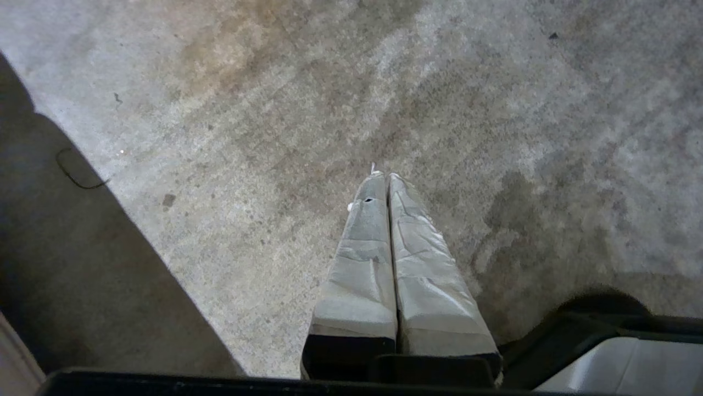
Q: What is the Euclidean distance between the carpet located at <274, 137> and the spot at pixel <153, 316>?
A. 14 inches B. 25 inches
A: A.
Q: How far is the spot at pixel <95, 193> from me, looking through this camera?
A. 47 inches B. 23 inches
A: B.
Q: Depth estimate for the spot at pixel <518, 232>, please.
A. 9 inches B. 35 inches C. 22 inches D. 14 inches
A: C.
Q: Could you check if the carpet located at <274, 137> is closer to the camera than 30 inches?
A. Yes B. No
A: A.
Q: Can you measure the spot at pixel <521, 332> to the spot at pixel <95, 193>?
A. 52 inches B. 29 inches
A: B.
